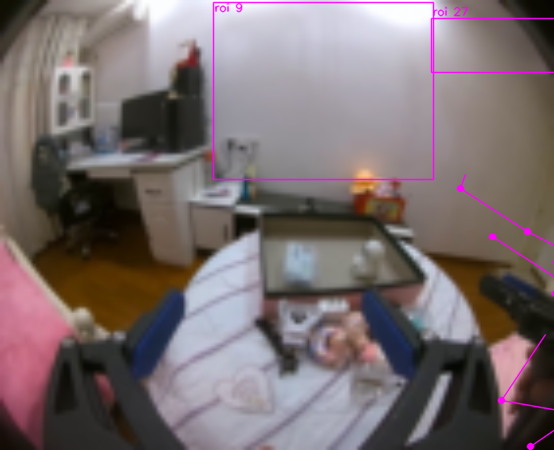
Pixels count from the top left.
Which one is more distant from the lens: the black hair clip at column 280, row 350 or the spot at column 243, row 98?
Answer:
The spot at column 243, row 98.
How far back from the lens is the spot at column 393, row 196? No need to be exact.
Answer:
4 ft.
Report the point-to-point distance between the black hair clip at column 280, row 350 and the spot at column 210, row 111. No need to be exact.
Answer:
5 ft.
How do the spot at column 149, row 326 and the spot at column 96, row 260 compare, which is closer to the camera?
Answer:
The spot at column 149, row 326.
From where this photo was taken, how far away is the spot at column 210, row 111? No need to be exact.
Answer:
4 ft.
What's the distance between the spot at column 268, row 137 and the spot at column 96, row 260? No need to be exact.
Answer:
5 ft.
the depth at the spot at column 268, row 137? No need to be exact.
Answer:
5 ft.
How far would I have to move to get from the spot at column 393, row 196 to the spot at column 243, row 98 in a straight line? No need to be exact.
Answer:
4 ft.
